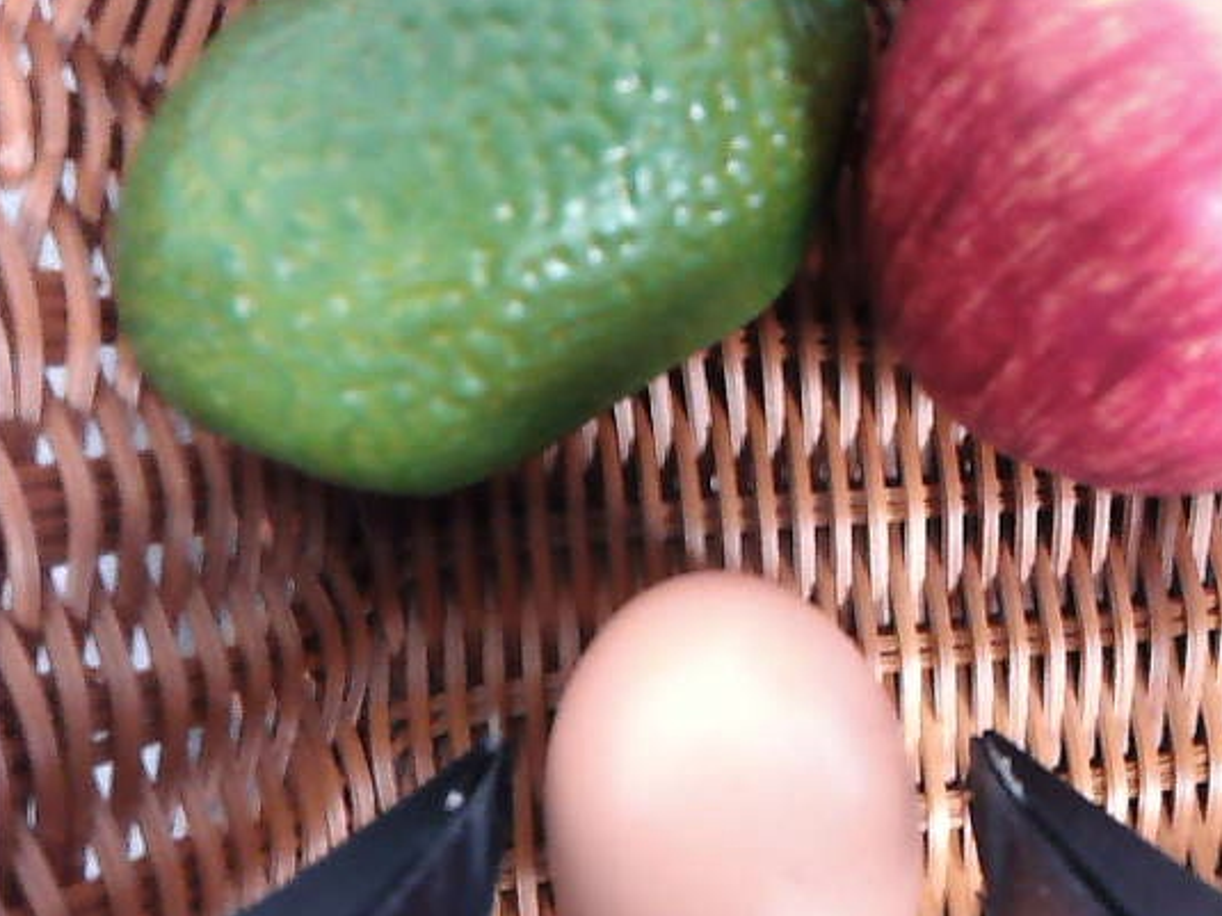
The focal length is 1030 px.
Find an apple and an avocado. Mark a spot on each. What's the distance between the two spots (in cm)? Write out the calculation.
Apple: at (1168, 209), depth ~ 8.1 cm
Avocado: at (471, 209), depth ~ 8.9 cm
Difference across the image ~ 5.6 cm
Depth difference = 8.9 - 8.1 = 0.8 cm
Total distance = sqrt(difference across the image**2 + depth difference**2) = sqrt(5.6**2 + 0.8**2) = 5.7 cm
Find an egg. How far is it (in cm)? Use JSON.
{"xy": [727, 823], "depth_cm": 10.8}
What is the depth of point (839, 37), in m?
0.106
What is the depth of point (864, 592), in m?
0.147
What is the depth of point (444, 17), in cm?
8.7
